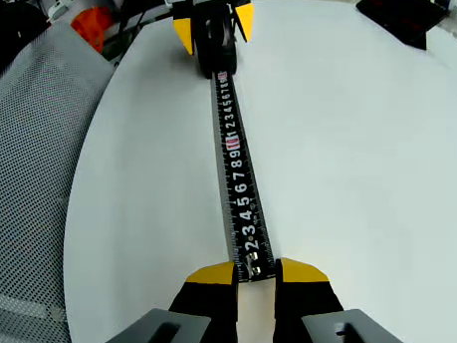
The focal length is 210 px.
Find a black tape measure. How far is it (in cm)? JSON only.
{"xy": [253, 259], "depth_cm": 11.5}
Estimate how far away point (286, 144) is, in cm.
17.9
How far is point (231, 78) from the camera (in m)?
0.226
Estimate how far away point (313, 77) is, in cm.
23.3
